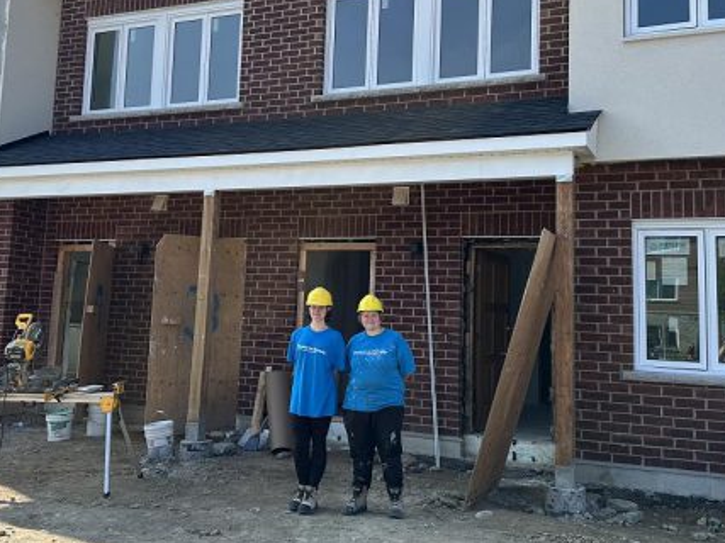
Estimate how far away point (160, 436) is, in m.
9.250
